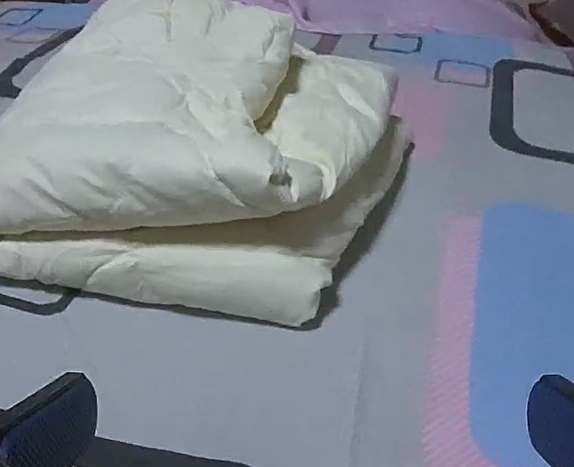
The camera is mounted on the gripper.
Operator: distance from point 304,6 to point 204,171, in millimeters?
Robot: roughly 651 millimeters
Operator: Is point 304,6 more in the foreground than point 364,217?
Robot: no
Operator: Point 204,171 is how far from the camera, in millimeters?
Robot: roughly 346 millimeters
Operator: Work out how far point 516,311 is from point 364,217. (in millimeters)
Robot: roughly 118 millimeters
